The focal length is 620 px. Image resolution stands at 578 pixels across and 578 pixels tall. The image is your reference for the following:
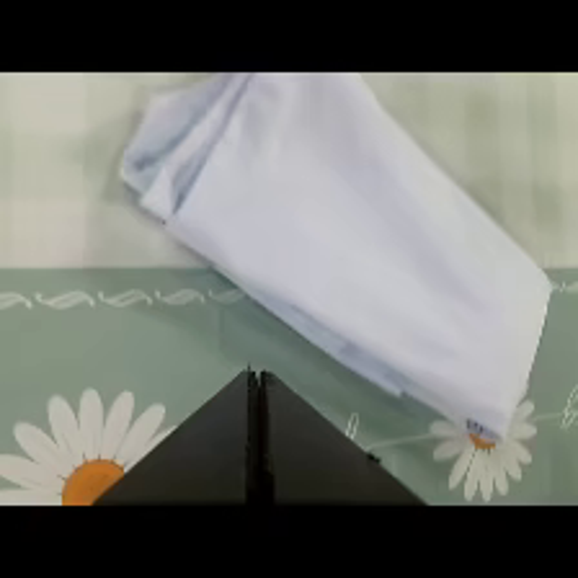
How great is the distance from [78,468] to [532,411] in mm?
386

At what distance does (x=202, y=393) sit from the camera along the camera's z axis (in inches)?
15.40

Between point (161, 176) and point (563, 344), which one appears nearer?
point (161, 176)

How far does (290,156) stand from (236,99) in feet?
0.175

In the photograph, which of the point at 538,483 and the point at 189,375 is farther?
the point at 538,483

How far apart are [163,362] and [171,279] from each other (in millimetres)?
51

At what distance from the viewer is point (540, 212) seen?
0.557m

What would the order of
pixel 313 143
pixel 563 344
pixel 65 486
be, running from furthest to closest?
pixel 563 344 → pixel 313 143 → pixel 65 486

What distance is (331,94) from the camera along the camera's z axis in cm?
45.2

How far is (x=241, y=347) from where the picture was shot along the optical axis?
40.7cm

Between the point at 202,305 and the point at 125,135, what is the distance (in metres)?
0.115

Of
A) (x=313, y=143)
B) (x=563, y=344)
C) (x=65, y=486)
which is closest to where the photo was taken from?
(x=65, y=486)

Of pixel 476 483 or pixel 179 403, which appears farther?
pixel 476 483

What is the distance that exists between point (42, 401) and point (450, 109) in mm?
386

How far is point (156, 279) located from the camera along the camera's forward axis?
382 millimetres

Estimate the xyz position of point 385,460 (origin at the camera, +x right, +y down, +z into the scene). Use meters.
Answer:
(0.086, 0.120, 0.458)

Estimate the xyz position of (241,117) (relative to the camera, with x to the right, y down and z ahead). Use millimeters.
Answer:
(-19, -122, 416)

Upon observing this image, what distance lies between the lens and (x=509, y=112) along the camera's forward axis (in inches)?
21.40

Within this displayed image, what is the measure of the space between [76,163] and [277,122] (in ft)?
0.469

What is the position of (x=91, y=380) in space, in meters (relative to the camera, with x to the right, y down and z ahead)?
(-0.103, 0.047, 0.358)

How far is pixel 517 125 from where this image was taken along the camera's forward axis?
0.547 metres

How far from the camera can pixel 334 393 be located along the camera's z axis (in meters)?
0.439

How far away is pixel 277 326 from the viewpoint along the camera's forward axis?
1.381 feet
